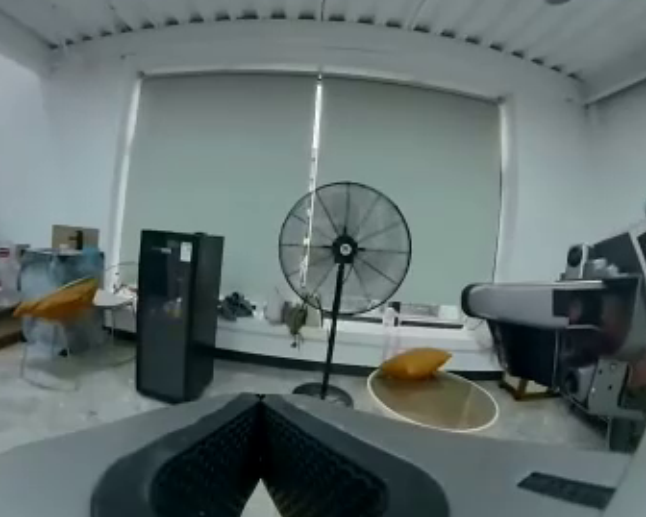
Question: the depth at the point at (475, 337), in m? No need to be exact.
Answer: 2.52 meters

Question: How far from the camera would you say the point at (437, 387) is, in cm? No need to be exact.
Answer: 147 centimeters

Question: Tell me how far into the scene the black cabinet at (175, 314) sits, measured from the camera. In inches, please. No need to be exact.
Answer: 59 inches

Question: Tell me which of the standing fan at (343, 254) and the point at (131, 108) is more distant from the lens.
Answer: the point at (131, 108)

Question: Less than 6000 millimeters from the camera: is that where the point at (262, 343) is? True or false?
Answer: true

